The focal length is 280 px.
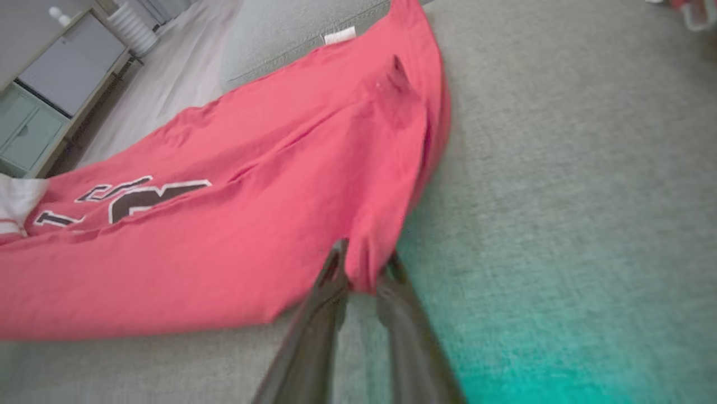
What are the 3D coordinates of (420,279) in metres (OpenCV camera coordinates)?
(0.021, 0.019, 0.095)

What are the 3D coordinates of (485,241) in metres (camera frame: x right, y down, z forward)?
(0.043, 0.006, 0.093)

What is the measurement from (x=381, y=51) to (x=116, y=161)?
255 millimetres

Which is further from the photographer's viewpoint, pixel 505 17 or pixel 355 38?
pixel 355 38

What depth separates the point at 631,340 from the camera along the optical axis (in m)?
0.068

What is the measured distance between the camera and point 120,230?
159 mm

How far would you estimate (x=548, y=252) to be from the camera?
0.084 m

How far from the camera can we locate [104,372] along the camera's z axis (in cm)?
13.4

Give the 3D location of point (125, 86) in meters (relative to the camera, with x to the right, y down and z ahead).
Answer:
(-1.886, -1.113, 2.154)

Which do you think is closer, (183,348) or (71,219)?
(183,348)

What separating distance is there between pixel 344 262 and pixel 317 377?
1.51 inches

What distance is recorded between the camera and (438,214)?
104mm

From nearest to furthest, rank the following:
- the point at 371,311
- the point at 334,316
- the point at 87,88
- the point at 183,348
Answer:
the point at 334,316 < the point at 371,311 < the point at 183,348 < the point at 87,88

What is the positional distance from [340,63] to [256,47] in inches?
10.40

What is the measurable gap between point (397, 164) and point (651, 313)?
0.286ft

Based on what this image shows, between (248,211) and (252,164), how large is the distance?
3.2cm

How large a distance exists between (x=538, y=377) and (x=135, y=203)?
8.79 inches

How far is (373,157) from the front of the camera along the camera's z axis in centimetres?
11.6

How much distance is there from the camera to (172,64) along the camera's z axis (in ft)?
6.133

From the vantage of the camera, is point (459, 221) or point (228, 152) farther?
point (228, 152)

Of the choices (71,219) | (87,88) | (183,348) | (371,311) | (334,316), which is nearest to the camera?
(334,316)

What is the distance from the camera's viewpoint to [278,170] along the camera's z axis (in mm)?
137

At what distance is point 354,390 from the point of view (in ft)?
0.284
